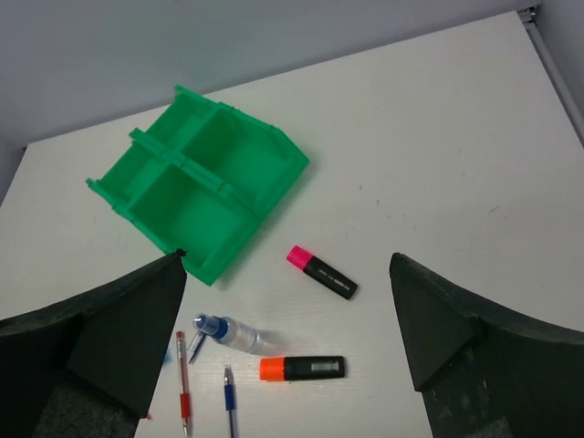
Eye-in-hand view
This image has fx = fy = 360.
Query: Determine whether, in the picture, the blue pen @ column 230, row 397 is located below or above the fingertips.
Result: below
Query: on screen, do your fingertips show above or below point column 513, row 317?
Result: above
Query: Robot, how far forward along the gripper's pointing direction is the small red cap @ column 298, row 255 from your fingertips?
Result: 19.7 centimeters
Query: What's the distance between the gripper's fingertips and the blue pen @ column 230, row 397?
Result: 37.5 centimeters
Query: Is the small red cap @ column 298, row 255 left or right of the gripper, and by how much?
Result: 0.3 centimeters right
